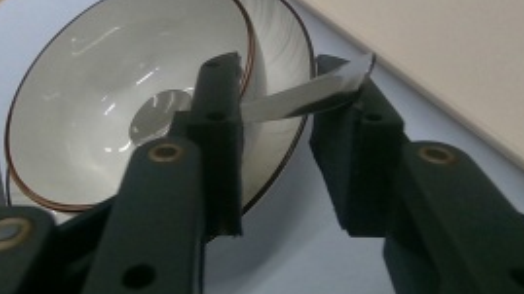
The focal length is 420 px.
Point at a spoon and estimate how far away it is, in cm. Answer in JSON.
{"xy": [273, 106], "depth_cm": 9.7}
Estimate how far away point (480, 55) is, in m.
0.20
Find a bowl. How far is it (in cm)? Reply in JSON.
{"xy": [127, 53], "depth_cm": 22.2}
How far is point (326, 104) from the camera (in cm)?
9.5
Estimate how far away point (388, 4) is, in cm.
24.2
